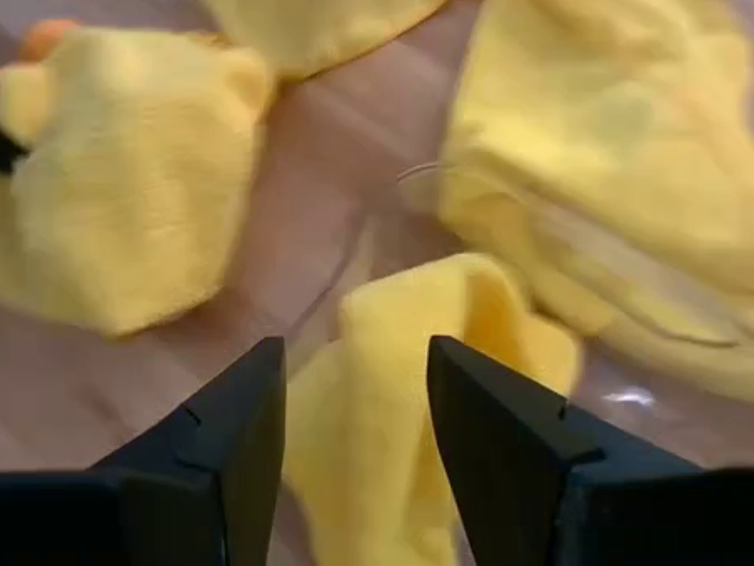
After going 3 centimeters forward, am I still short of the heaped yellow towel at (364,473)?
yes
Quick one: lateral offset from the jaws to the cloth at (601,126), in centimetres?
Taken left-right from the claw, the cloth at (601,126) is located 12.4 centimeters to the right.
Relative to the claw's center line in the wrist camera, how far up or down is the heaped yellow towel at (364,473), in centimetres?
In the tool frame, the heaped yellow towel at (364,473)'s up/down displacement from the approach line is 7.3 centimeters down.
